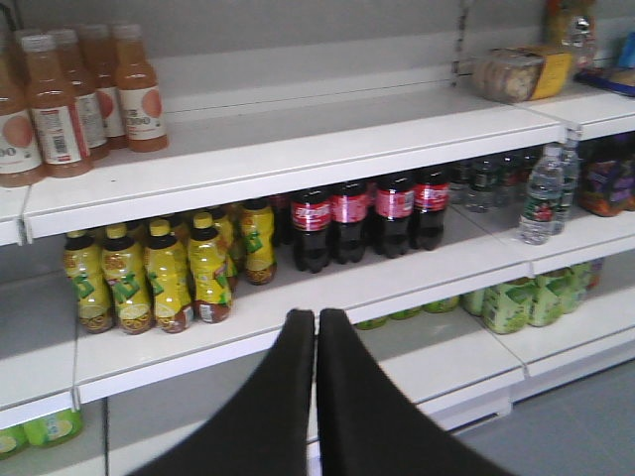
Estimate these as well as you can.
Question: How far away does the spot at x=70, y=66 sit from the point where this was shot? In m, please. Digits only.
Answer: 0.727

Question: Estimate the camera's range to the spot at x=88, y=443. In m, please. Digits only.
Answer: 0.971

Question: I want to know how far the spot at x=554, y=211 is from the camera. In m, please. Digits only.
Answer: 1.060

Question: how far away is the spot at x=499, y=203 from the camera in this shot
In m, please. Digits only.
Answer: 1.235

